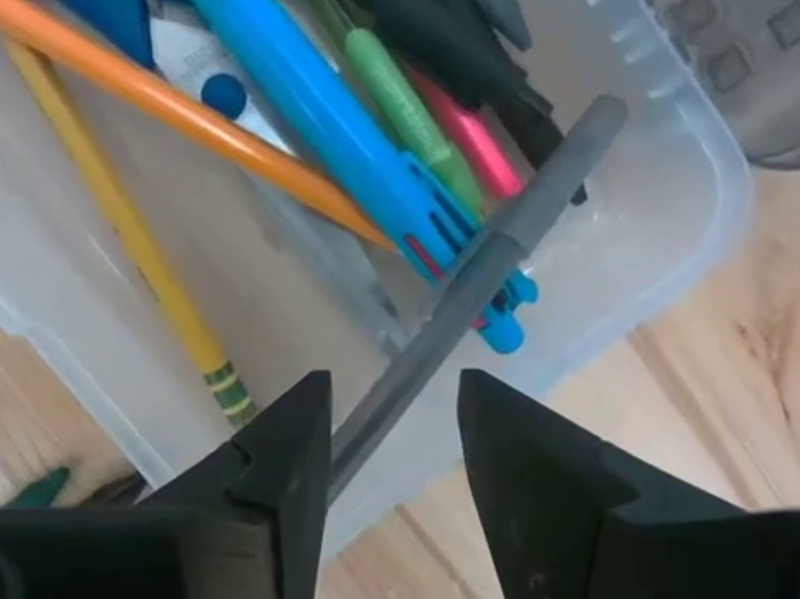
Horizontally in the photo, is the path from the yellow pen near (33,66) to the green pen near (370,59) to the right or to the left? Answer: right
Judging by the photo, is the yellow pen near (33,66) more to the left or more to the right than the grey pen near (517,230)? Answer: left
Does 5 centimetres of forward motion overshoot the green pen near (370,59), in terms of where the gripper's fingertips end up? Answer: yes
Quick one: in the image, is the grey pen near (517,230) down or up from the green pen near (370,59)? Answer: down
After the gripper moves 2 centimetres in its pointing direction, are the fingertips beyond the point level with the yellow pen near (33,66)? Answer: no
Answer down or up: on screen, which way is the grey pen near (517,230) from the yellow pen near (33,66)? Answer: down
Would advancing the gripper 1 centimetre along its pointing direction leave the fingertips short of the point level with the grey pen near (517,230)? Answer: yes
